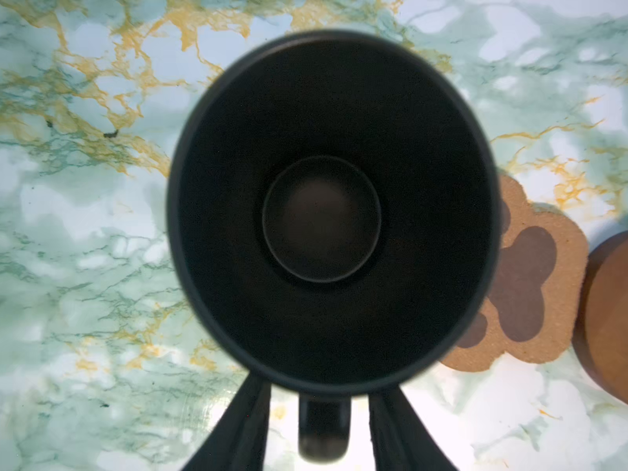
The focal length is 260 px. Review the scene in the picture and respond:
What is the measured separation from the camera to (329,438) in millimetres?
84

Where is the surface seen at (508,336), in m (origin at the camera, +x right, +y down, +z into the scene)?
(0.126, 0.061, 0.174)

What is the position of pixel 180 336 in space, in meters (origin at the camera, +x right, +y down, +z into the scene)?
(-0.085, 0.060, 0.172)

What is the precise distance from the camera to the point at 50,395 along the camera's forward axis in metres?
0.17

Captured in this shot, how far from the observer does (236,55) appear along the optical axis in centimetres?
16.6

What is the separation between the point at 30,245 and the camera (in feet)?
0.54

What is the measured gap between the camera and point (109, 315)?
0.17 metres

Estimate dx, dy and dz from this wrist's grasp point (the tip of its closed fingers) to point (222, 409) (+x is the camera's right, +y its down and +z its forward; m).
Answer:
(-0.058, 0.059, 0.077)

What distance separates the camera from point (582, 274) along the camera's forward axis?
0.17m

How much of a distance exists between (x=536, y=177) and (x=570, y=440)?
166mm

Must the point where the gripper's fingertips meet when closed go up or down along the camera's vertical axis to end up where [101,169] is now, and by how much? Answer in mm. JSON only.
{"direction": "up", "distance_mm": 85}

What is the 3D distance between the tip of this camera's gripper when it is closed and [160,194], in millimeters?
139

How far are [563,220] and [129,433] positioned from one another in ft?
1.01

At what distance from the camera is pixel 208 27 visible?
165mm

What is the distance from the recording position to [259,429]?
3.20 inches

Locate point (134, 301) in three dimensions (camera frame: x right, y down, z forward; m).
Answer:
(-0.114, 0.039, 0.169)

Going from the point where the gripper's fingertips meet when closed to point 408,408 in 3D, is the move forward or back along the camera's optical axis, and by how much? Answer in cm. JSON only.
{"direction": "back", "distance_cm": 2.4}

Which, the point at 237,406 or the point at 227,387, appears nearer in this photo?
the point at 237,406

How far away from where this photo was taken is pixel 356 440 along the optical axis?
17.9cm

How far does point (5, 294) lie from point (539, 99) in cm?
36.5

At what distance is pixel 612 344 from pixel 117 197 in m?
0.33

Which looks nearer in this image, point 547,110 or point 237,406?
point 237,406

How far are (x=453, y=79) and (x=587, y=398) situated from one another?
219 millimetres

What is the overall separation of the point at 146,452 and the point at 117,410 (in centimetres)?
3.1

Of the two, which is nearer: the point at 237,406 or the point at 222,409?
the point at 237,406
